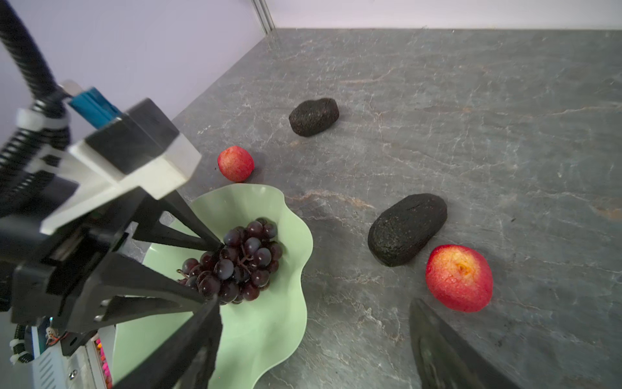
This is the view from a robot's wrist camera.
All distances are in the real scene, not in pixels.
From the spot at x=362, y=40 to the spot at x=88, y=302 it is 60.1 cm.
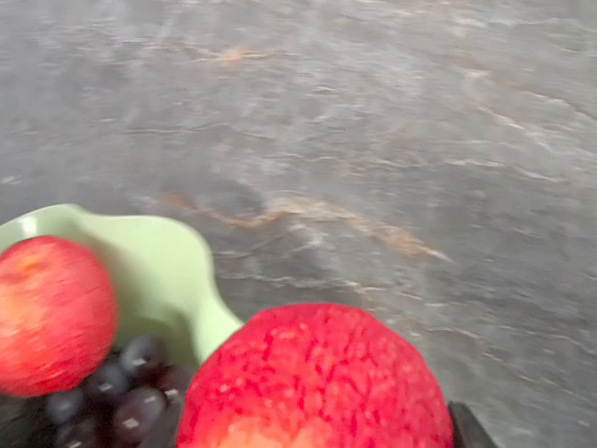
From the spot at x=88, y=304 to the spot at x=290, y=53 it is 18.6 cm.
